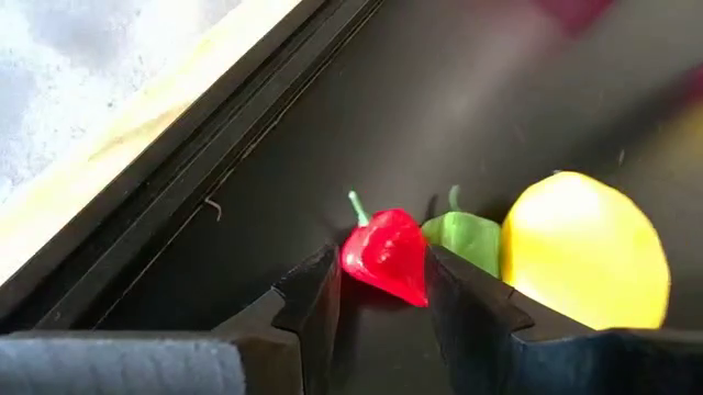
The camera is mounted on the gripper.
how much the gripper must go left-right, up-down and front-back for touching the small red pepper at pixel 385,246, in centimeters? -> To land the fingertips on the small red pepper at pixel 385,246, translate the gripper 0.0 cm left, 0.2 cm up and 0.7 cm forward.
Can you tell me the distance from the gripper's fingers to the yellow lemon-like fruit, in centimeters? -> Straight-line range from the fingertips to the yellow lemon-like fruit: 6.9 cm.
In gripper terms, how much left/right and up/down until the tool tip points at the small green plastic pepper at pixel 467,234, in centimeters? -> The gripper is lined up with the small green plastic pepper at pixel 467,234 once it moves 3.0 cm right and 0.1 cm up.
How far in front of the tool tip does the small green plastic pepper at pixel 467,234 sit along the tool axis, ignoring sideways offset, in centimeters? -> Along where the gripper points, the separation between its tips and the small green plastic pepper at pixel 467,234 is 1.8 cm.
